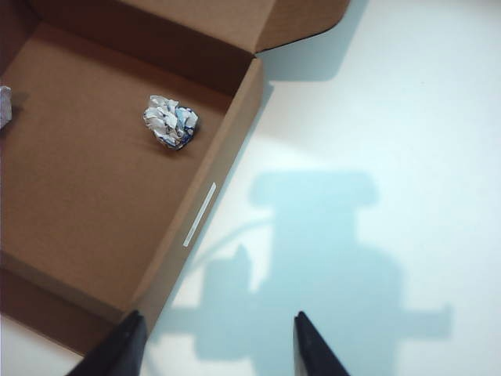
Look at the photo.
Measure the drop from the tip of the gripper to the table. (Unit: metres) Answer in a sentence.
To bring its tips level with the table, the hand must descend 0.149 m.

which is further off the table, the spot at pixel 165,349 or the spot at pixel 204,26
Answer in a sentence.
Of the spot at pixel 165,349 and the spot at pixel 204,26, the spot at pixel 204,26 is higher.

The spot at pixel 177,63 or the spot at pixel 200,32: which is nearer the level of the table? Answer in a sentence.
Of the spot at pixel 177,63 and the spot at pixel 200,32, the spot at pixel 177,63 is lower.

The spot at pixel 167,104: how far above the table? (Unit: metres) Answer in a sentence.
Relative to the table, the height of the spot at pixel 167,104 is 0.028 m.

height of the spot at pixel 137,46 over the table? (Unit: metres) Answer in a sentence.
Measured up from the table, the spot at pixel 137,46 is at 0.018 m.

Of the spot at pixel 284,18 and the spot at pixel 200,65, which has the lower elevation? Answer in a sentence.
Of the spot at pixel 284,18 and the spot at pixel 200,65, the spot at pixel 200,65 is lower.

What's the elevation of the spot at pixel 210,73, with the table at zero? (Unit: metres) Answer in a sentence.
Measured up from the table, the spot at pixel 210,73 is at 0.020 m.

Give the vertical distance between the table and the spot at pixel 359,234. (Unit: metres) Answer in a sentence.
Measured up from the table, the spot at pixel 359,234 is at 0.000 m.

